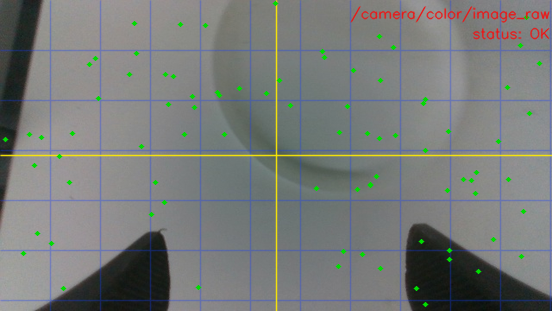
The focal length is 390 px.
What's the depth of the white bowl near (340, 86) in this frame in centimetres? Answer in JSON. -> {"value_cm": 30.4}
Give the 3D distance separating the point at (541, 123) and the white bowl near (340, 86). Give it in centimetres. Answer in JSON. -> {"value_cm": 16.2}
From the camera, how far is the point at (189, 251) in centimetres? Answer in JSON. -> {"value_cm": 28.4}
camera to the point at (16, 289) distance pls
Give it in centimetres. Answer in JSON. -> {"value_cm": 27.5}
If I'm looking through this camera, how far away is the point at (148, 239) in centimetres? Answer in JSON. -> {"value_cm": 10.8}
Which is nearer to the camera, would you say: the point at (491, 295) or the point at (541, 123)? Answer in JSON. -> {"value": "point at (491, 295)"}
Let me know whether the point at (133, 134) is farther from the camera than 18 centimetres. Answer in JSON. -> {"value": true}
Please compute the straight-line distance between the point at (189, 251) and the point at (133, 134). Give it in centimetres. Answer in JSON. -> {"value_cm": 9.6}
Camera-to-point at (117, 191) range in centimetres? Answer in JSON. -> {"value_cm": 28.7}
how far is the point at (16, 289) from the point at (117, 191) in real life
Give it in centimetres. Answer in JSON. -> {"value_cm": 9.6}
